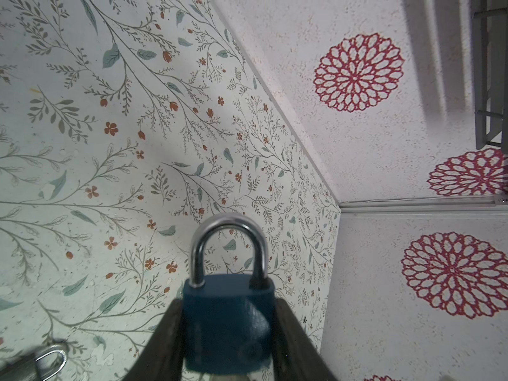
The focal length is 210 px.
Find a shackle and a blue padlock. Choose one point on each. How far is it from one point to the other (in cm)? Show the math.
Shackle: pixel (222, 221), depth ≈ 8.4 cm
Blue padlock: pixel (228, 302), depth ≈ 8.2 cm
Gap across the image ≈ 2.9 cm
Depth gap = 8.4 - 8.2 = 0.2 cm
Total distance = √(gap across the image² + depth gap²) = √(2.9² + 0.2²) = 2.9 cm
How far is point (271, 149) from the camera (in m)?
0.516
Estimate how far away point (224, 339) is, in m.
0.070
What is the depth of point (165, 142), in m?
0.327
